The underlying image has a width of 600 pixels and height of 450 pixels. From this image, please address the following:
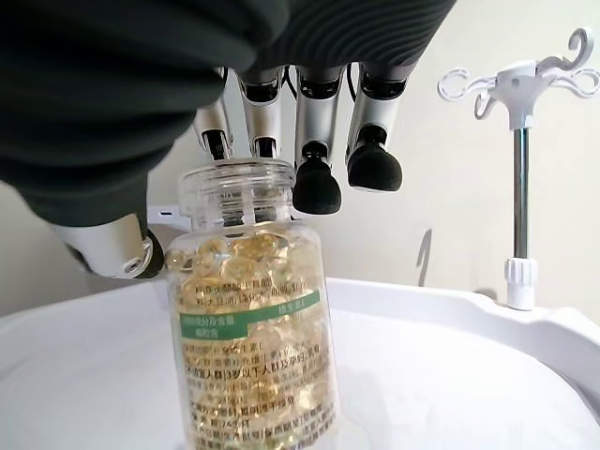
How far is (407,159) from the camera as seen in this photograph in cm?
60.7

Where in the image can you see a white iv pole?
[520, 187]

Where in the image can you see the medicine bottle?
(251, 318)

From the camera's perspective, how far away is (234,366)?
3.17 inches
